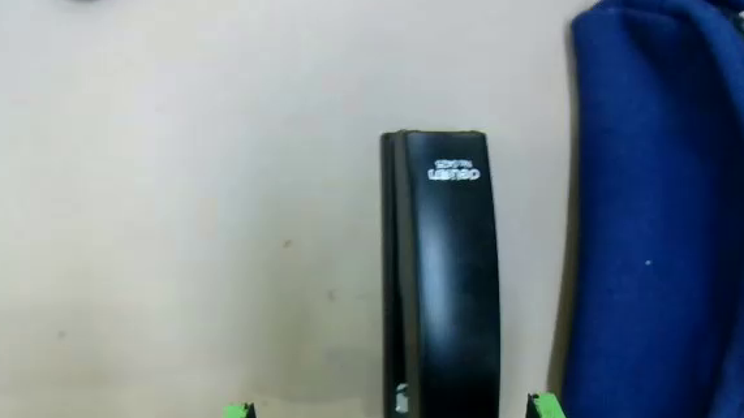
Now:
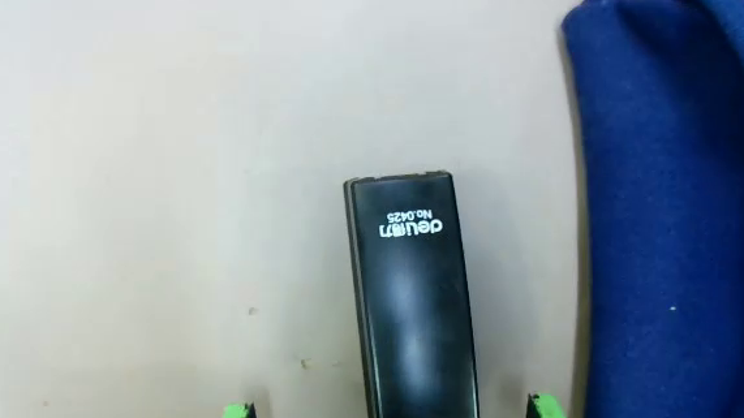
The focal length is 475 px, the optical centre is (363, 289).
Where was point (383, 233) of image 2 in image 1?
[431, 176]
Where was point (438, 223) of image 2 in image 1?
[476, 172]
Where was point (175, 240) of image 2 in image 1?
[220, 173]
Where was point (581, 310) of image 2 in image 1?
[567, 264]
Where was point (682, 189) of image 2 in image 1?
[661, 167]
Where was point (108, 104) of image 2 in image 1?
[163, 41]
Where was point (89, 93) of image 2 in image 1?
[143, 28]
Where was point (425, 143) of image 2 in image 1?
[451, 109]
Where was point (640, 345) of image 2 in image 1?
[620, 292]
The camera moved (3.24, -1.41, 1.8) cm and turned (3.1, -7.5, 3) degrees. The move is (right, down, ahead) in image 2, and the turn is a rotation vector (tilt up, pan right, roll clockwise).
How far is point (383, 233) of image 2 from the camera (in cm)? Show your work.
Match in image 1: (431, 176)
Lens distortion: small
Without the rotation = (431, 176) rotated by (-3.1, 7.5, -3) degrees = (489, 195)
Disparity in x = 489 - 383 = 106 px
Pixels from centre = 489 - 363 = 126 px
Depth = (focal length × move right - pixels from centre × move ahead) / disparity = (475 × 3.24 - 126 × 1.8) / 106 = (1539 - 226.8) / 106 = 1312.2 / 106 = 12.4 cm
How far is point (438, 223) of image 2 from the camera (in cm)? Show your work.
Match in image 1: (476, 172)
Lens distortion: small
Without the rotation = (476, 172) rotated by (-3.1, 7.5, -3) degrees = (536, 187)
Disparity in x = 536 - 438 = 98 px
Pixels from centre = 536 - 363 = 173 px
Depth = (focal length × move right - pixels from centre × move ahead) / disparity = (475 × 3.24 - 173 × 1.8) / 98 = (1539 - 311.4) / 98 = 1227.6 / 98 = 12.5 cm
